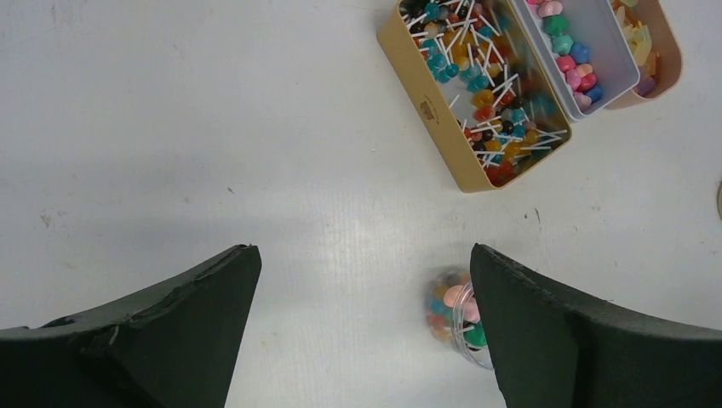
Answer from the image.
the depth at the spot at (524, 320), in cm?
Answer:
9.8
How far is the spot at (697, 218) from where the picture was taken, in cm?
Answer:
47.8
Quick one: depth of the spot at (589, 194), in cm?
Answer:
42.9
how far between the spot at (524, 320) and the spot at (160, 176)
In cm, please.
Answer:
30.1
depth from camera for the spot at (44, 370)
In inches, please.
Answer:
2.1
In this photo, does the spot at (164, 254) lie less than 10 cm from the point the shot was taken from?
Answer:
no
